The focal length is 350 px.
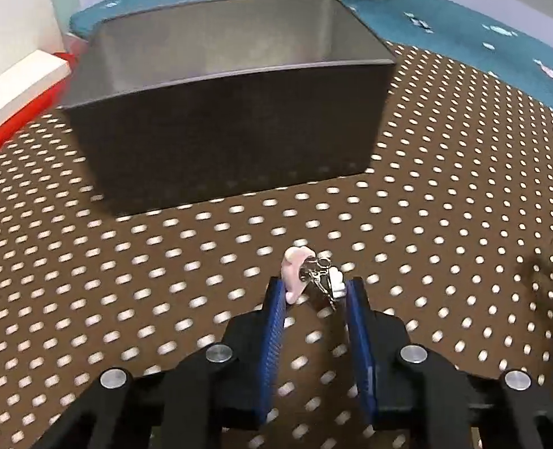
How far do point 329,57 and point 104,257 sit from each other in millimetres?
171

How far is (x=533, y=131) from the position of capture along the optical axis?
21.0cm

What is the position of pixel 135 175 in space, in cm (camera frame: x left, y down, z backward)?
(6.4, -2.1, -14.6)

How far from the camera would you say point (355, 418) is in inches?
4.38

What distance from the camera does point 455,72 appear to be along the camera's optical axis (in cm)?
25.1

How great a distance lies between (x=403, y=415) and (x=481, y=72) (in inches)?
12.12

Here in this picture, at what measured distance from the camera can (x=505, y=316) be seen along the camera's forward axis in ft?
0.43

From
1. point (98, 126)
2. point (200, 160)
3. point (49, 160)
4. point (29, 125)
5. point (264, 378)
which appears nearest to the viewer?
point (264, 378)

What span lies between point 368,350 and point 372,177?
116mm

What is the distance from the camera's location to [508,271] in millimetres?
144

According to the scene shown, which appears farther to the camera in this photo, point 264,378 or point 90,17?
point 90,17

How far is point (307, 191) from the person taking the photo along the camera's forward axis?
0.566ft

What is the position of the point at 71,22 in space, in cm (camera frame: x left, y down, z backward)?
(81.3, -73.6, -98.7)

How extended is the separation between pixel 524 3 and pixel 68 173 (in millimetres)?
1661

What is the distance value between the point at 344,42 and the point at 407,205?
0.10 m

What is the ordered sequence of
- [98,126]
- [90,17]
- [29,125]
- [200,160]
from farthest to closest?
[90,17], [29,125], [200,160], [98,126]

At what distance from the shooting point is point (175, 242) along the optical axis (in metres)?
0.15

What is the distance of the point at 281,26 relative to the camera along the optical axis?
18.9cm

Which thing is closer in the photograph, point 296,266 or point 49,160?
point 296,266

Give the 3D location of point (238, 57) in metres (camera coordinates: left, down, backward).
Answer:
(0.027, -0.105, -0.202)

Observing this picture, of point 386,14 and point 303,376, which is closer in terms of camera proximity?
point 303,376

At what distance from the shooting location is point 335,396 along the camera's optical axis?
0.383 ft

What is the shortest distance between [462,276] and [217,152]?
0.12 metres
